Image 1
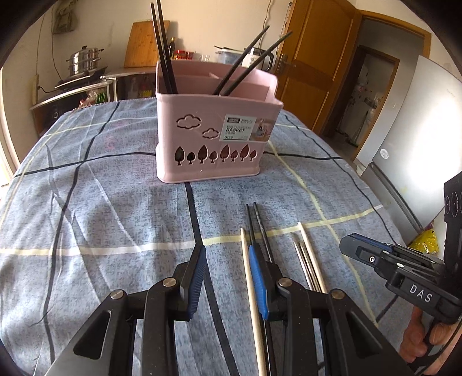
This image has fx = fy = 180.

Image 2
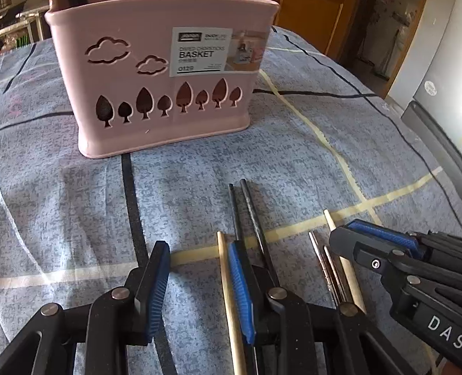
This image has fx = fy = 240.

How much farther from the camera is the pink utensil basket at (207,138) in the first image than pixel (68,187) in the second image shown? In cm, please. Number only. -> 5.8
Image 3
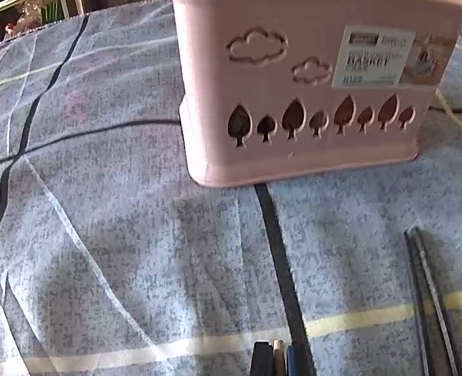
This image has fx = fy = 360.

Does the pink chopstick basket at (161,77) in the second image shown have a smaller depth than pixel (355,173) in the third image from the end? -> Yes
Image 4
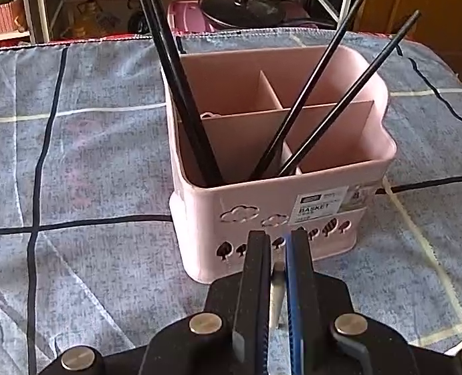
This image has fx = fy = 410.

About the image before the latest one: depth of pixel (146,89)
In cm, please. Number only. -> 26.6
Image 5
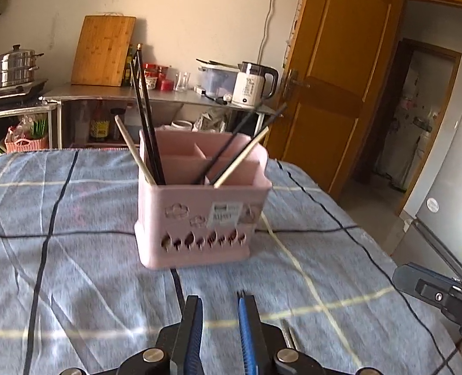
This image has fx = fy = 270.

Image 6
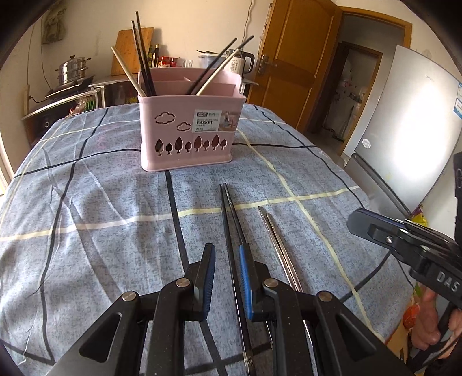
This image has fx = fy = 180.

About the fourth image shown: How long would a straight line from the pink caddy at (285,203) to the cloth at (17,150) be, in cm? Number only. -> 28.8
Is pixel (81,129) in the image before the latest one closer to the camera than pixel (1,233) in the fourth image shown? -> No
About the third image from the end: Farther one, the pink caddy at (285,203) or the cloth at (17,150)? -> cloth
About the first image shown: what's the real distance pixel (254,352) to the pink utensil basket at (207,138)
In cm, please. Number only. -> 21.5
